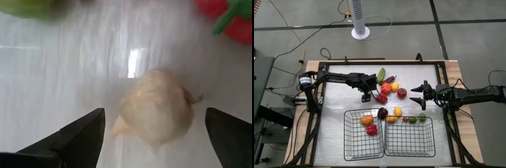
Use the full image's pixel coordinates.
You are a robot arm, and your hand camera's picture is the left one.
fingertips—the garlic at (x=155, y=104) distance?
0.3 in.
